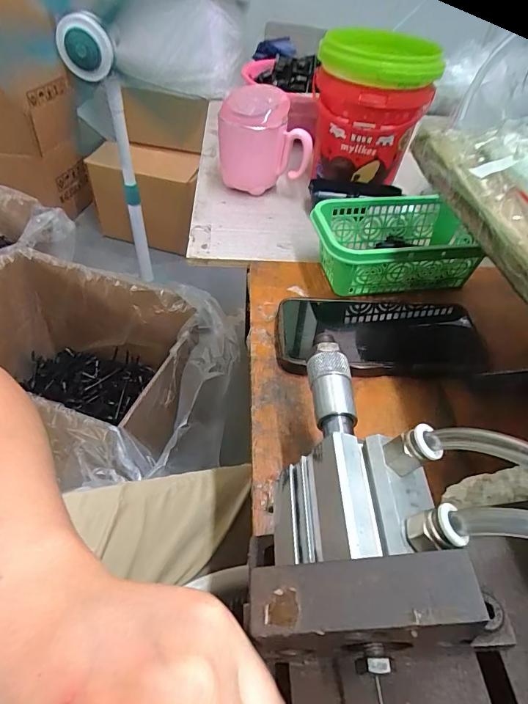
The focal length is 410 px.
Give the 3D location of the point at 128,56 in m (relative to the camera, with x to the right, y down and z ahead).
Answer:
(-0.510, -1.113, 1.551)

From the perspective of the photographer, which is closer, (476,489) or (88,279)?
(476,489)

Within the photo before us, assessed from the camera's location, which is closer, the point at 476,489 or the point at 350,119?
the point at 476,489

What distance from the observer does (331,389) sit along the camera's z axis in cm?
22.2

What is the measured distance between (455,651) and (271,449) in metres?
0.141

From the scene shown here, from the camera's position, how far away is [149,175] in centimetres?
149.5

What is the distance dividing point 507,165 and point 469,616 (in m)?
0.250

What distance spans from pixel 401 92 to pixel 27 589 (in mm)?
503

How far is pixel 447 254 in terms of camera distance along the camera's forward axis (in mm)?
352

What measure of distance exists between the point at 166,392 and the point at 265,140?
15.79 inches

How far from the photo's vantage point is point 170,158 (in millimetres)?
1466

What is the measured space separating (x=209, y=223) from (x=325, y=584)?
40.4 centimetres

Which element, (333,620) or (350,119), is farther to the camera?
(350,119)

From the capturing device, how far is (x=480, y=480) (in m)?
0.228

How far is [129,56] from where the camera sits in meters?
1.545

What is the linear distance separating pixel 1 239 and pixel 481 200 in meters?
1.241

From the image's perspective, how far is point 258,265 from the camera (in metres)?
0.416

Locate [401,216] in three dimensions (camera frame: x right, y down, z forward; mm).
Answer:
(139, -136, 415)

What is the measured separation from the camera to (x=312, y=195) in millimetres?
500

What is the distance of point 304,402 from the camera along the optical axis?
0.302 m

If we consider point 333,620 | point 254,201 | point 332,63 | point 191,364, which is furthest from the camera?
point 191,364

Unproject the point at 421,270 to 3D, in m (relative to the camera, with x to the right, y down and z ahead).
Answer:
(0.142, -0.074, 0.371)

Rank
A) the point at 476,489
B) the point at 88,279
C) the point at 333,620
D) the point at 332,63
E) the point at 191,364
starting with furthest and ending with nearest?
the point at 88,279 > the point at 191,364 > the point at 332,63 > the point at 476,489 > the point at 333,620
